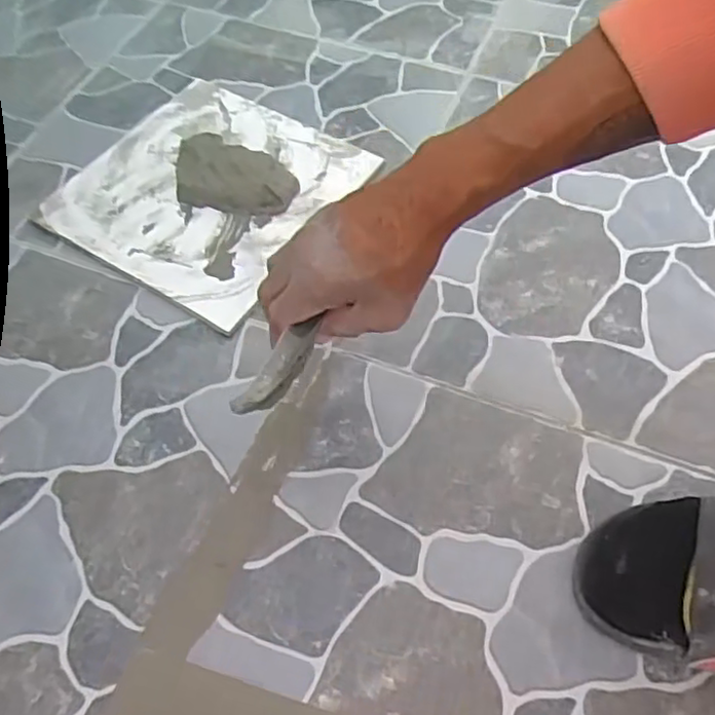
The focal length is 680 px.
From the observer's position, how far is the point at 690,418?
539 mm

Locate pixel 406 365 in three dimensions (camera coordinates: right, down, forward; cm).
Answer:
(4.1, 0.6, 57.4)

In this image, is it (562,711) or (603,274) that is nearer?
(562,711)

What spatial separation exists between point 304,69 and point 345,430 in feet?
1.43

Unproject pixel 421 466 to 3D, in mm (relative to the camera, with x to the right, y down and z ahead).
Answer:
(49, 83, 517)

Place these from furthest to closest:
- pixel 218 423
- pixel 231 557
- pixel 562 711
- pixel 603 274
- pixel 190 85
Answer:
pixel 190 85, pixel 603 274, pixel 218 423, pixel 231 557, pixel 562 711

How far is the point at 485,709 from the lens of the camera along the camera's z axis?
43.3cm

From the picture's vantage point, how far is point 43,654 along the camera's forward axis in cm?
45.0

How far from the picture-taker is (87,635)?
456 millimetres

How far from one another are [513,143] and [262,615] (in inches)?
13.27

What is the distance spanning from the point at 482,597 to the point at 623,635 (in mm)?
91

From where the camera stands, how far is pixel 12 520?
1.625 feet

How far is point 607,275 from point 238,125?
392 mm

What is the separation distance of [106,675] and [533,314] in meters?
0.43

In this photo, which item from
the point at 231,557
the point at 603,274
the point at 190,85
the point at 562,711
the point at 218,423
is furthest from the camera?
the point at 190,85

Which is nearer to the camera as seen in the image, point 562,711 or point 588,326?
point 562,711

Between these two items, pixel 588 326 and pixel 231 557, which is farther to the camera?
pixel 588 326

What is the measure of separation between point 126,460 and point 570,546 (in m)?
0.33

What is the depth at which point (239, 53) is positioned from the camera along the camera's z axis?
0.76m

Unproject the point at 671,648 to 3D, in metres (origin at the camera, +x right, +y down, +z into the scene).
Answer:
(0.195, 0.181, 0.424)

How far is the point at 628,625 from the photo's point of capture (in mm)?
434

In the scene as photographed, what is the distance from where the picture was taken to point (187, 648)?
1.473 ft

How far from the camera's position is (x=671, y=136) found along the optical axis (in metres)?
0.34
